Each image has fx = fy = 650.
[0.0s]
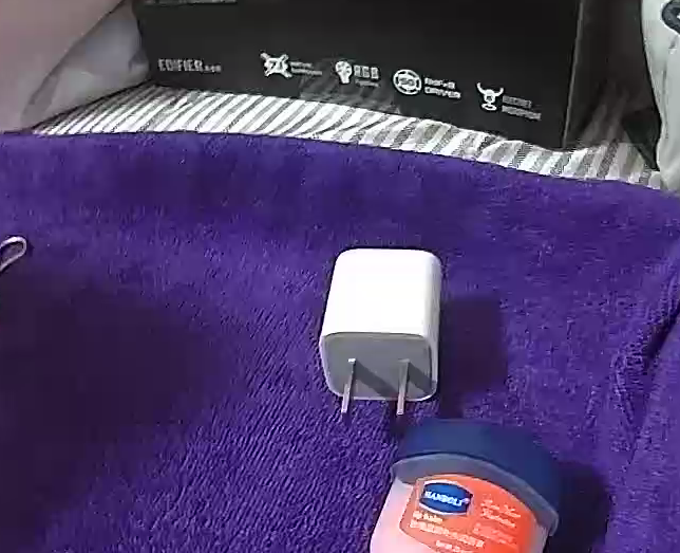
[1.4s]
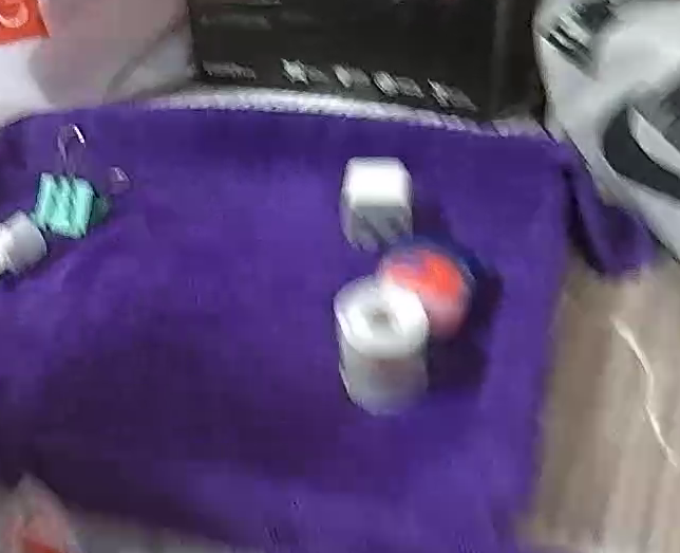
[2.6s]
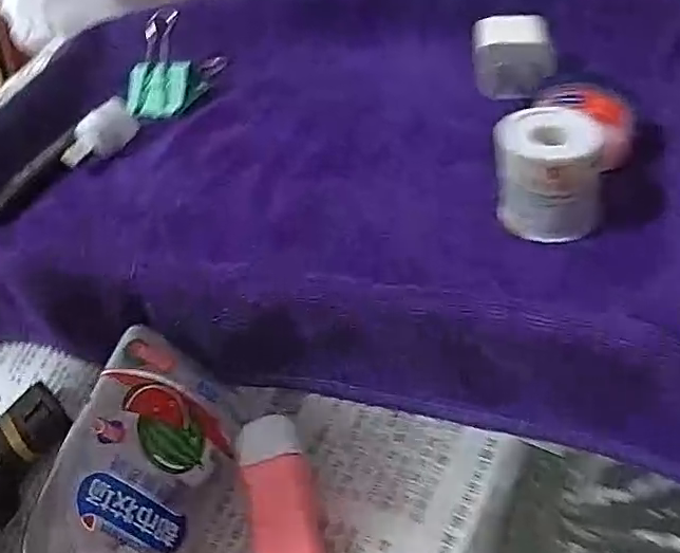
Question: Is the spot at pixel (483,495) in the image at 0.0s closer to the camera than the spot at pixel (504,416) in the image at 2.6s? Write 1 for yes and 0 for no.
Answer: 1

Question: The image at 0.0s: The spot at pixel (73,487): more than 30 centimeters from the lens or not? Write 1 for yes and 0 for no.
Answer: 0

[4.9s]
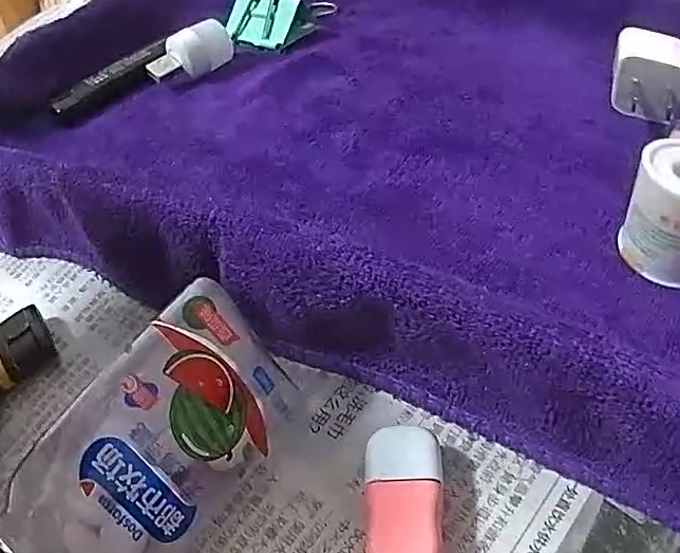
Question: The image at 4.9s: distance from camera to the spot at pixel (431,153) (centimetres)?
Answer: about 21.0 centimeters

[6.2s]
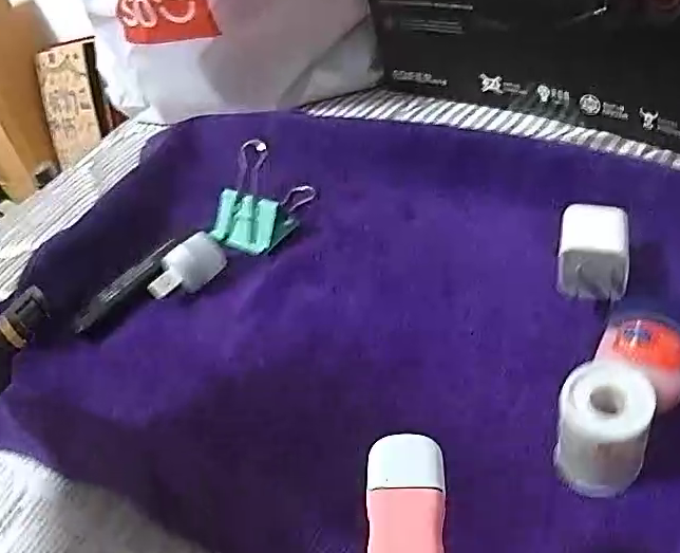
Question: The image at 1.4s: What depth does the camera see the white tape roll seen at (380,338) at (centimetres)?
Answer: about 20.6 centimeters

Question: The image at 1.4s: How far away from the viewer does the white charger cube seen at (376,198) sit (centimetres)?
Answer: about 27.4 centimeters

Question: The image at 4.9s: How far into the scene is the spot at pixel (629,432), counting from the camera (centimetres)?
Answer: about 10.9 centimeters

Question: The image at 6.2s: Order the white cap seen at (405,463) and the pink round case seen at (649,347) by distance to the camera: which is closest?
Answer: the white cap

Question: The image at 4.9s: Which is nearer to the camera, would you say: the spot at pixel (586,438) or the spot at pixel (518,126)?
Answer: the spot at pixel (586,438)

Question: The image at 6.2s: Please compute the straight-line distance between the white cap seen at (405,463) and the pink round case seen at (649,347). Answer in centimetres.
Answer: about 11.7 centimeters

